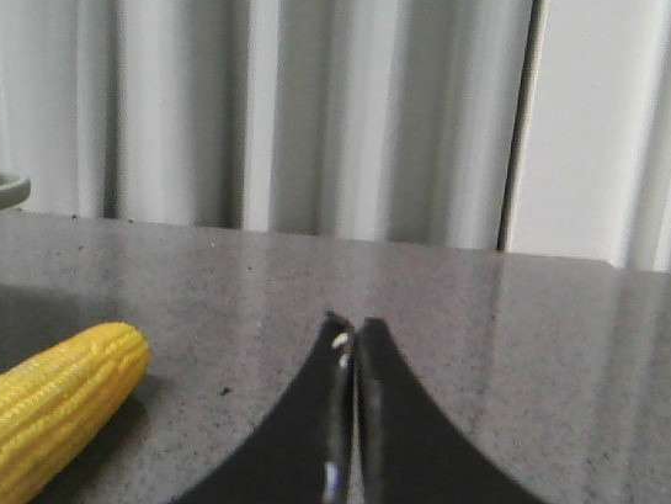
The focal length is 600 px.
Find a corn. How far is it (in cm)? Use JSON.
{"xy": [32, 418], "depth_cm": 25.3}
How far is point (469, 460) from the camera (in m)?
0.07
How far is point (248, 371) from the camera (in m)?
0.39
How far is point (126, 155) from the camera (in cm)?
70.2
